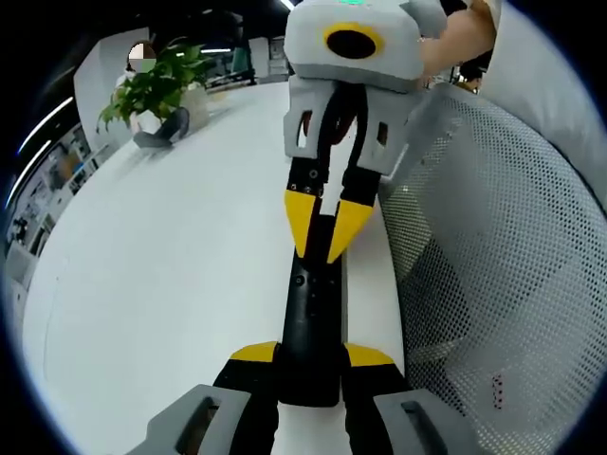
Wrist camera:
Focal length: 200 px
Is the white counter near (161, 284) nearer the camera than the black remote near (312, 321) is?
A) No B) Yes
A
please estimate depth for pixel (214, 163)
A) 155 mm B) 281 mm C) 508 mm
B
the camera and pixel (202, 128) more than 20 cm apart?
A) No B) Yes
B
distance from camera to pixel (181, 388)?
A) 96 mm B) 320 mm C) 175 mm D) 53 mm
A
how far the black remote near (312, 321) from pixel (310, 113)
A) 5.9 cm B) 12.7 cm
B
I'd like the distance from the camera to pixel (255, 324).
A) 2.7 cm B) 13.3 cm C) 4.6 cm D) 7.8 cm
B
